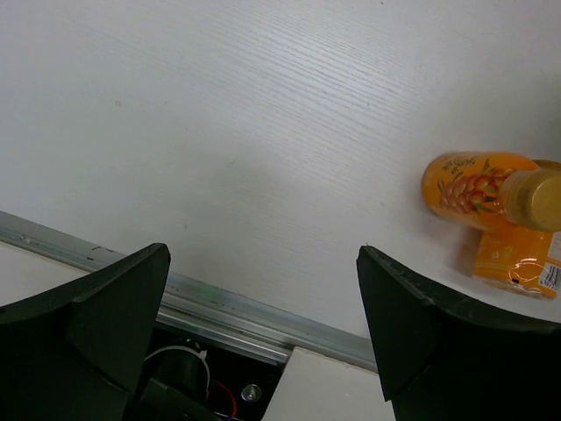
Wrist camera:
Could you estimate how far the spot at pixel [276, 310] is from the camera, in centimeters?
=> 34.0
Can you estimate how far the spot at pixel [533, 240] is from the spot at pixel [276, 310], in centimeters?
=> 22.9
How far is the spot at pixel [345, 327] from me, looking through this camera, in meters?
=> 0.345
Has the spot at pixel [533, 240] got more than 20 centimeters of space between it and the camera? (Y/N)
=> Y
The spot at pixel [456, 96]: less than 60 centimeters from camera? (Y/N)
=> Y
